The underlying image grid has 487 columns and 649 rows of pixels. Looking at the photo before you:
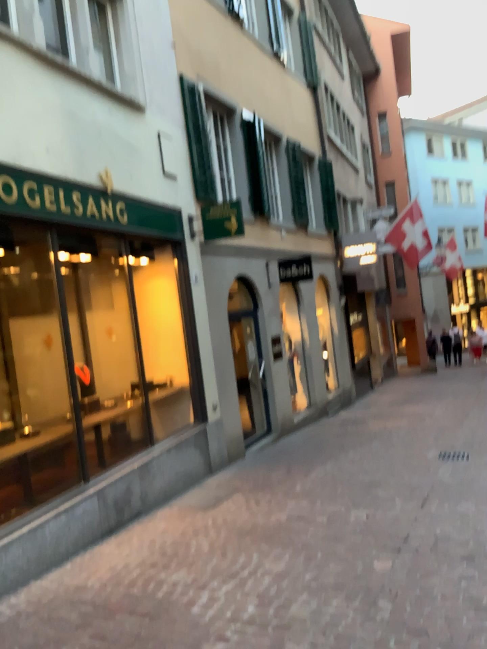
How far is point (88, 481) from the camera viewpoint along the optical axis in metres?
4.74

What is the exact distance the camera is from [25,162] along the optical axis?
4.21 m

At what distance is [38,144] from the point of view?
4281 millimetres

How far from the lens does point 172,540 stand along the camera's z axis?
4371mm

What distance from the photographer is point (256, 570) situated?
363 cm

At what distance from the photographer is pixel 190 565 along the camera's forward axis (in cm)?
383

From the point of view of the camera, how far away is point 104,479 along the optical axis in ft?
15.6

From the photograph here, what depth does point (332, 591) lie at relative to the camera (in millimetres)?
3229

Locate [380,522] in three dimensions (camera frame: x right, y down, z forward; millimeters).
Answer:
(1102, 1635, 4328)

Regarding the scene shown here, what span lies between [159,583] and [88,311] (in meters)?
2.43

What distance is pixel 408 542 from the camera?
3883 millimetres

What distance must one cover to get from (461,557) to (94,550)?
2756mm

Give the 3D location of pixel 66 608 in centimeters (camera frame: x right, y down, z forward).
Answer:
(-109, 180, 335)

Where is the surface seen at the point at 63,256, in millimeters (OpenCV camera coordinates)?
(-1550, -532, 4699)
